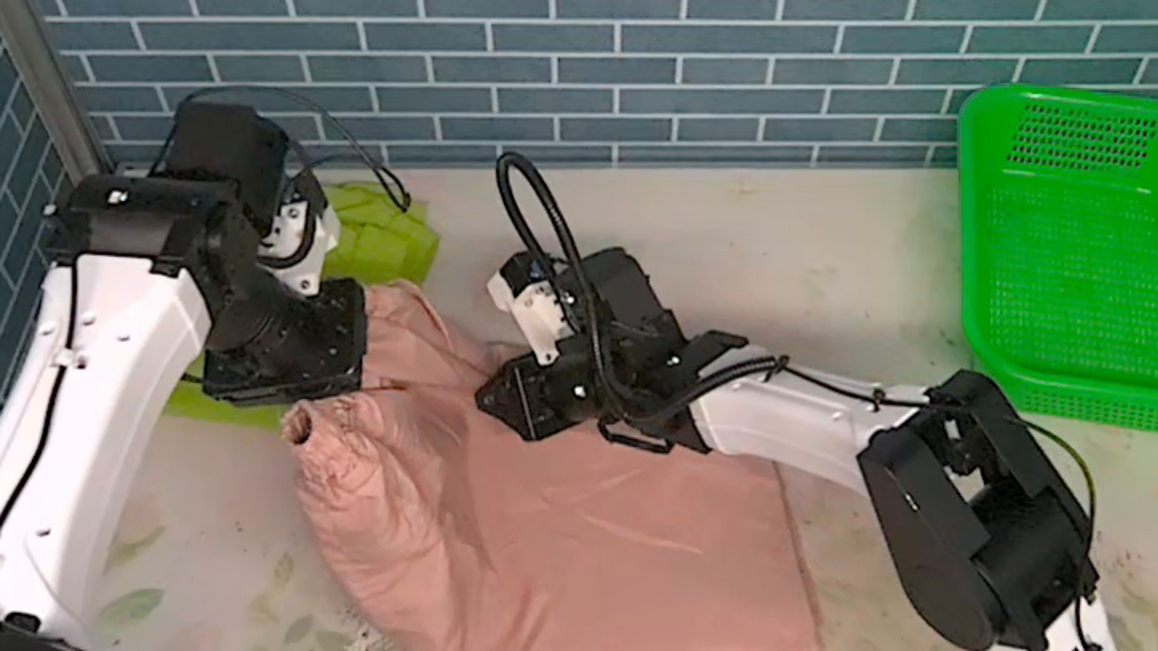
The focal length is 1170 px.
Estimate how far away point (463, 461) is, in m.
1.00
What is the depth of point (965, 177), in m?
1.12
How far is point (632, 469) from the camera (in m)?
1.00
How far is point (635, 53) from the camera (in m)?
1.18
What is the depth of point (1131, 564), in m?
0.96
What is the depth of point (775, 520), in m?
0.98
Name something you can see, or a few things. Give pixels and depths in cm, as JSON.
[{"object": "green plastic basket", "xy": [1117, 251], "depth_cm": 118.2}]
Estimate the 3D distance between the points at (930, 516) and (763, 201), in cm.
64.6
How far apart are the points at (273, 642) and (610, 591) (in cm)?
26.6
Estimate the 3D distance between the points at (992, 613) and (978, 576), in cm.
2.0
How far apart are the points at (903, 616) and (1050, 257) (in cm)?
43.0
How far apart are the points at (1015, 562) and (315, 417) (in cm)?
41.7
